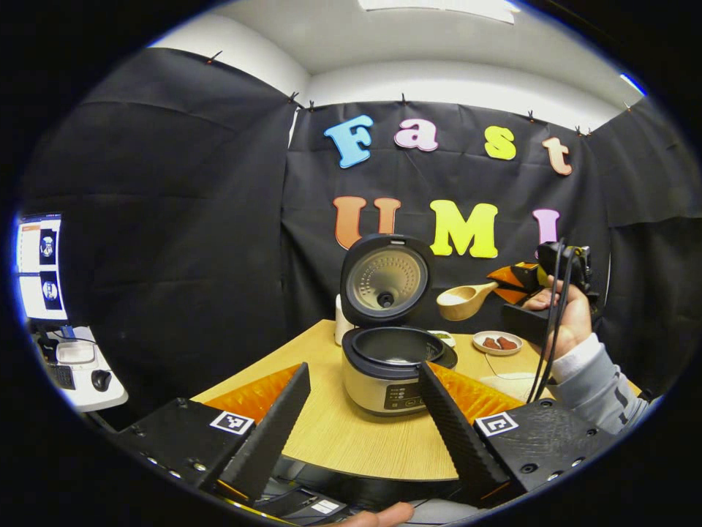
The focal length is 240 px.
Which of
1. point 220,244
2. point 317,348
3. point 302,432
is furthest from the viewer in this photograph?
point 220,244

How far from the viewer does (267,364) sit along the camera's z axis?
21.82 inches

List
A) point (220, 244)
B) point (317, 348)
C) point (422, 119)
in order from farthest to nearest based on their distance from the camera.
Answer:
point (422, 119) > point (220, 244) > point (317, 348)

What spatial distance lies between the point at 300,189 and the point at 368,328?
86.2cm

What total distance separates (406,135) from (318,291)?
100.5 centimetres

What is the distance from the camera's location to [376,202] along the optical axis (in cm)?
104.0

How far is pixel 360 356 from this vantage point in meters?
0.413

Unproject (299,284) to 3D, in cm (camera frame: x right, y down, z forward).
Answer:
(-25.3, 11.4, 111.4)

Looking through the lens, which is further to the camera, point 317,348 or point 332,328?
point 332,328

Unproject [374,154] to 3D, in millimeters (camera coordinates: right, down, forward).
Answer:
(103, -614, 1042)

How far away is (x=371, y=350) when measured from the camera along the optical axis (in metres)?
0.494

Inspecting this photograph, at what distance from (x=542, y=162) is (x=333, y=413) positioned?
154.6 centimetres

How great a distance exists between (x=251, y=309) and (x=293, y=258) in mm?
345

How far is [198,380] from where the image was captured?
735 mm

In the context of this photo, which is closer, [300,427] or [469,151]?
[300,427]

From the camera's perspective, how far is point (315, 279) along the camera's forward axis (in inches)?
43.15

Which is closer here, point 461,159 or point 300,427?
point 300,427

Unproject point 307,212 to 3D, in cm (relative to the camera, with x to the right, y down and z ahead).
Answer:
(-21.3, -27.7, 109.0)

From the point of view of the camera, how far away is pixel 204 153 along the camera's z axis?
0.714 meters

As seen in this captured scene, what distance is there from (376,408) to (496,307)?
2.832 feet

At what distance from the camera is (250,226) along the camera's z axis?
38.20 inches

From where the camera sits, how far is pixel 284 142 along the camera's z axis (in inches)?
42.22

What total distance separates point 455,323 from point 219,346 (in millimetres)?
1080
